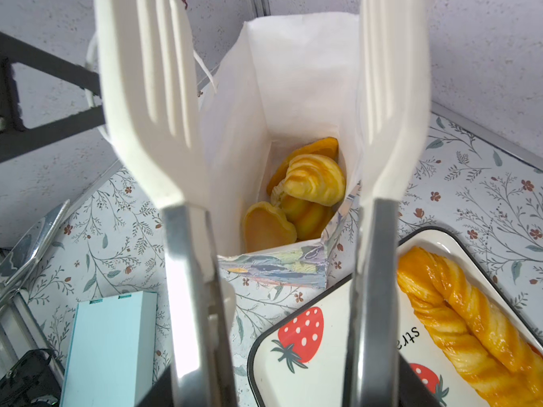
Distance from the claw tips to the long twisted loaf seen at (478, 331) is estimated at 368 millimetres.
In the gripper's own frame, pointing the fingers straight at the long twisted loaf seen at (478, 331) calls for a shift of 243 millimetres right and 225 millimetres down.
